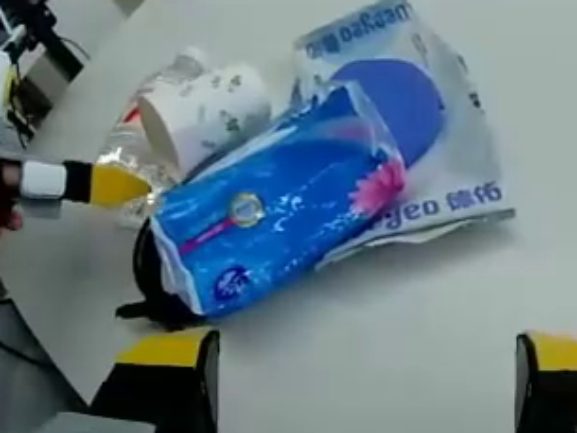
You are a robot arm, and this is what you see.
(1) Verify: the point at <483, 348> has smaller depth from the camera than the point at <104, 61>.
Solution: Yes
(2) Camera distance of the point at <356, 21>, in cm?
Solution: 29.0 centimetres
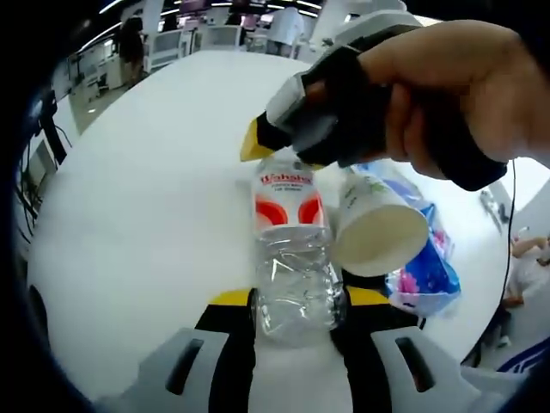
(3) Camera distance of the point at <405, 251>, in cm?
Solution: 11.3 centimetres
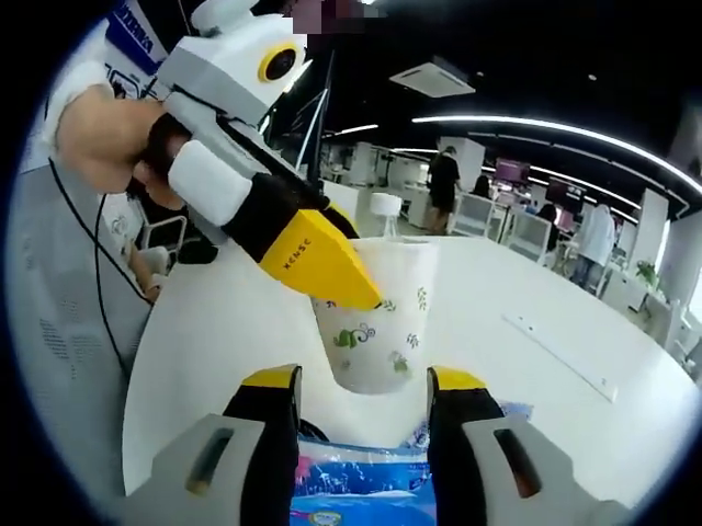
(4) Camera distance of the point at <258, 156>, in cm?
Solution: 12.4 centimetres
